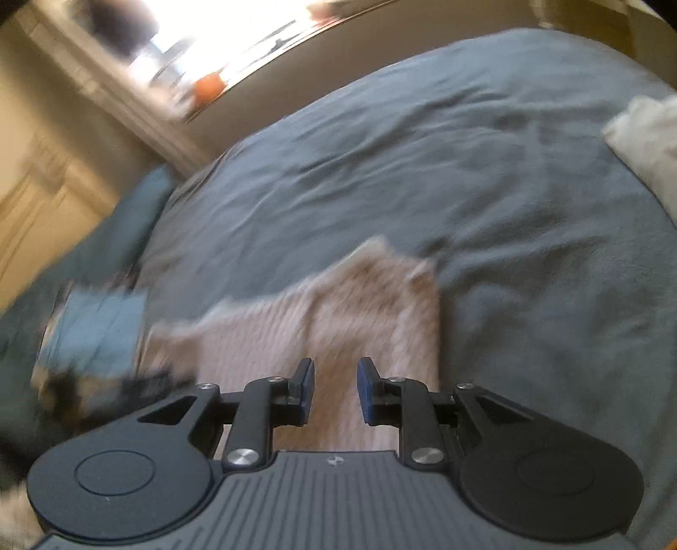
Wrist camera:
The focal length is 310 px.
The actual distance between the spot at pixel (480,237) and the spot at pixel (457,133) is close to 0.186 m.
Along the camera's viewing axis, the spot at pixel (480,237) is 0.266 m out.
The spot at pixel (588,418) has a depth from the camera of 0.153 m.
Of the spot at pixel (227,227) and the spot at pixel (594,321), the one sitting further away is the spot at pixel (227,227).
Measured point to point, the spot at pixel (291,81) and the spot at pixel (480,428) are 1.632 m apart.
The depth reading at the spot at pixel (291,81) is 1.281 m.
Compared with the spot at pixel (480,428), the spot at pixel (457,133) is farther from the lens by 0.295 m.
